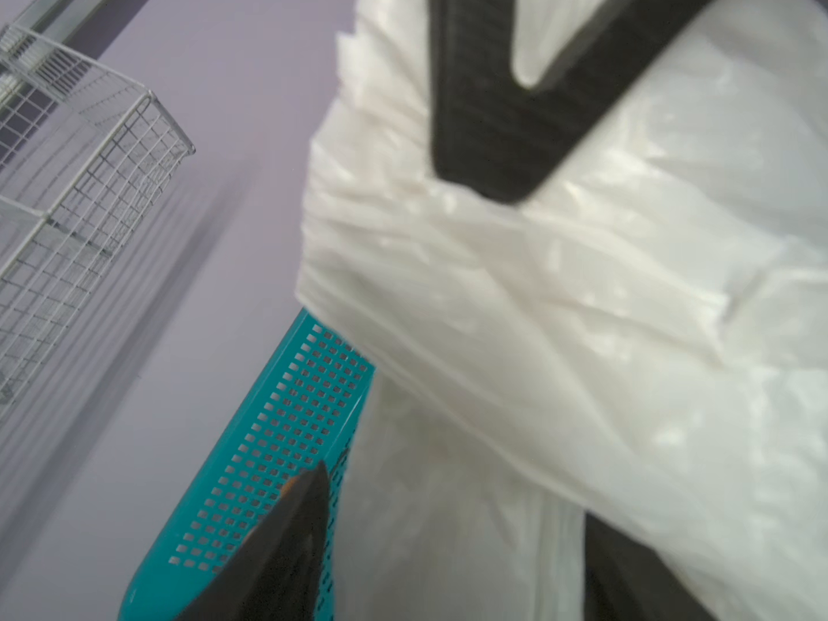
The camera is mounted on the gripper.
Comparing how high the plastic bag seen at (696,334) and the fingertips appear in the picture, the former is higher.
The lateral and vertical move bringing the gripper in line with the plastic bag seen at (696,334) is 1.4 inches right and 2.2 inches up.
